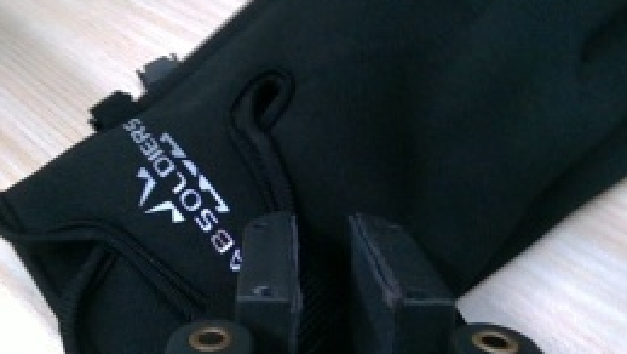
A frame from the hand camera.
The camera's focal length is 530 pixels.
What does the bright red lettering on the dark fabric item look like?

The lettering isn't red; it is white or silvery, next to an angular logo.

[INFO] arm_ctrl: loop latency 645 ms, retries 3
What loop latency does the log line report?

The log line reports a loop latency of 645 ms.

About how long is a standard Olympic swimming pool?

An Olympic swimming pool is 50 metres long.

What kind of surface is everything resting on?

A light wood-grain surface

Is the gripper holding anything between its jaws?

No, the jaws are open and nothing appears to be gripped between them.

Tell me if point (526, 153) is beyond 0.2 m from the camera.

No

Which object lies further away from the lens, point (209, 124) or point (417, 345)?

point (209, 124)

